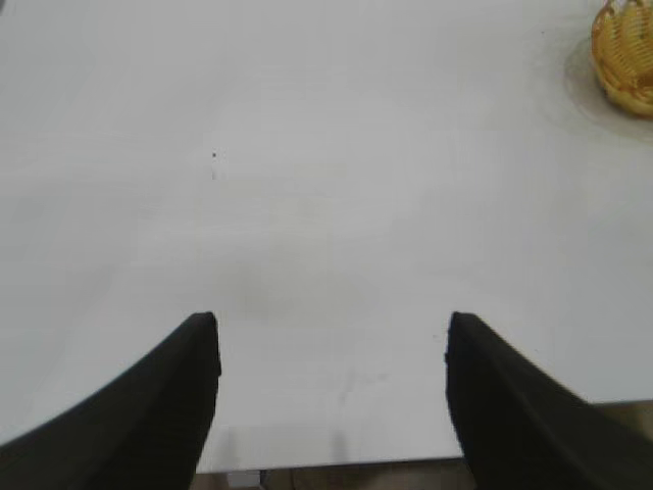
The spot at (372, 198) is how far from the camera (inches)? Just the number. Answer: 15.0
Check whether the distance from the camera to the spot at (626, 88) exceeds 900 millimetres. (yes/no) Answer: no
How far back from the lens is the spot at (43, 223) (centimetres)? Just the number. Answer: 38.3
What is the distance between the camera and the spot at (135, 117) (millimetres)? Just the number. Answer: 424
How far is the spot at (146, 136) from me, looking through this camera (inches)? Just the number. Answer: 16.4
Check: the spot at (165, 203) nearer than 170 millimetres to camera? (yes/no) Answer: no
